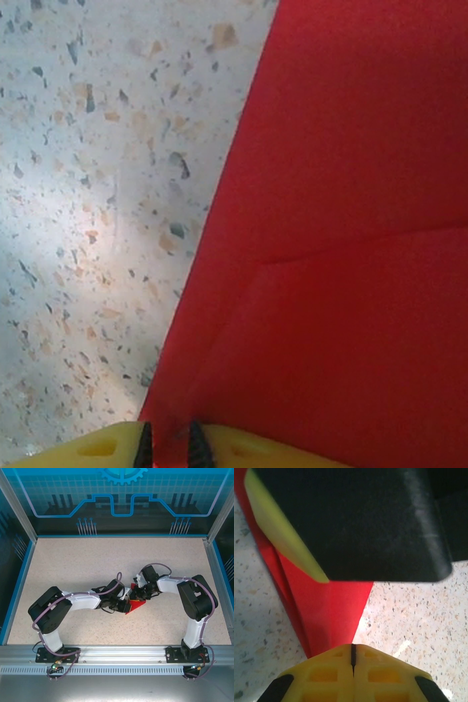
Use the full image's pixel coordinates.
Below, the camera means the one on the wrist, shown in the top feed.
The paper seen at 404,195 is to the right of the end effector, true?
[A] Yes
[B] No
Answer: [A]
